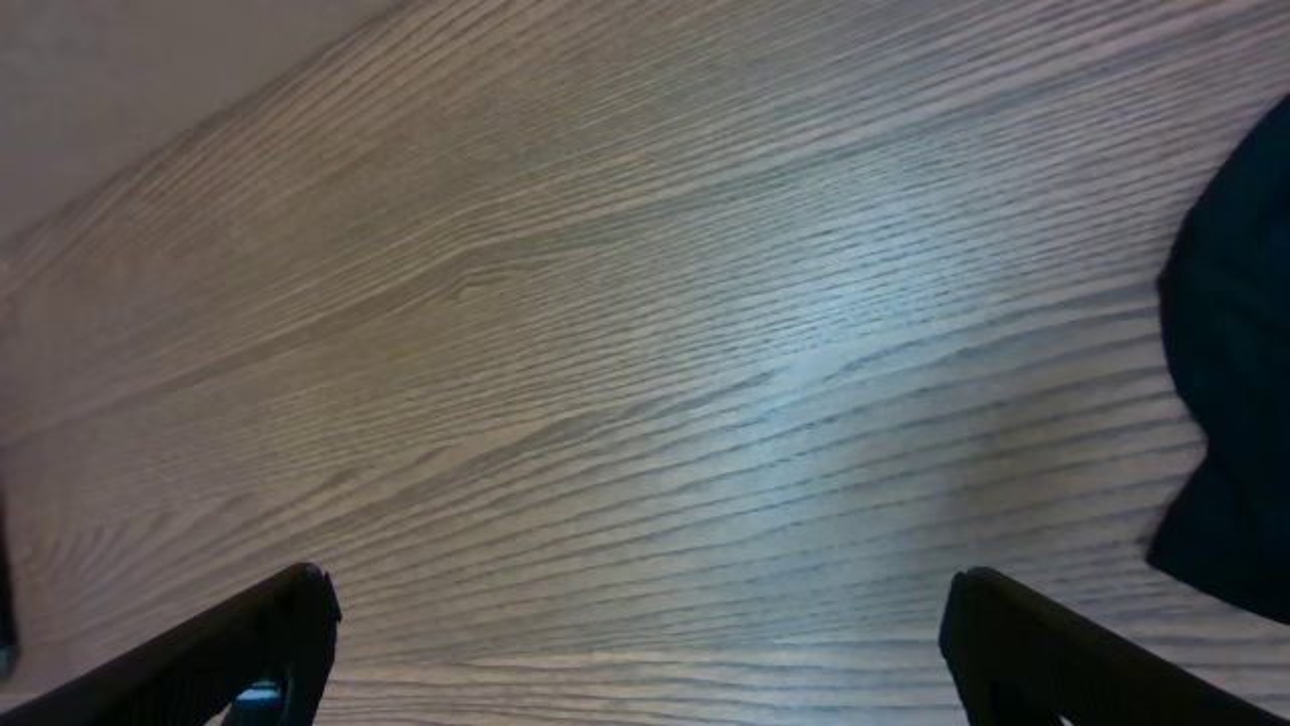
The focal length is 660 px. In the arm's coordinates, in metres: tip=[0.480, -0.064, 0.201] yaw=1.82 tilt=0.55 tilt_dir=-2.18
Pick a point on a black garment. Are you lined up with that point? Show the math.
Black garment: at (1220, 545)
Spot straight below the gripper: (818, 432)
Error right in the image ≈ 0.141 m
Error up in the image ≈ -0.032 m
Image right, in the arm's axes = (cos(yaw), sin(yaw)) = (cos(1.82), sin(1.82)) = (-0.247, 0.969)
Image up, in the arm's axes = (-sin(yaw), cos(yaw)) = (-0.969, -0.247)
Move = error right × image right + error up × image up = 0.141 × (-0.247, 0.969) + (-0.032) × (-0.969, -0.247) = (-0.004, 0.145) m
Target = tip + move = (0.480, -0.064) + (-0.004, 0.145) = (0.476, 0.081) m
Distance to move = √((-0.004)² + 0.145²) = 0.145 m
Lined up (within 0.02 m)? 0.145 ≥ 0.02, so no
